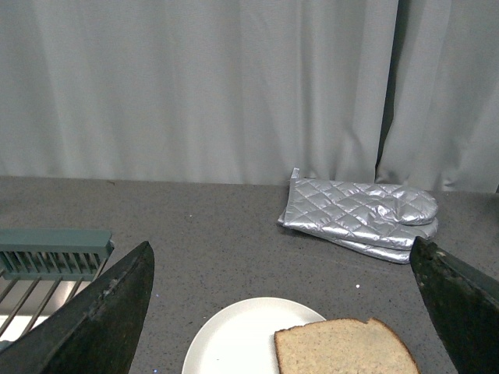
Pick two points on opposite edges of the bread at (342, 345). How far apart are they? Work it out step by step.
Real size ≈ 13.6 cm
Endpoints: (275, 345), (405, 345)
Apparent size = 405 - 275 = 130 px
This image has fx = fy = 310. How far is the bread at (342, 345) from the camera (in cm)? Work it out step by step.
Distance = focal length × real size / apparent size = 310 × 13.6 / 130 = 32.4 cm
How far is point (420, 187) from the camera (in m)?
0.666
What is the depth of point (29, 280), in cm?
46.5
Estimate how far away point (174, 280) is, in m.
0.435
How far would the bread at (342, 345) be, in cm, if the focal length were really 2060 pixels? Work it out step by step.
Distance = focal length × real size / apparent size = 2060 × 13.6 / 130 = 215.5 cm
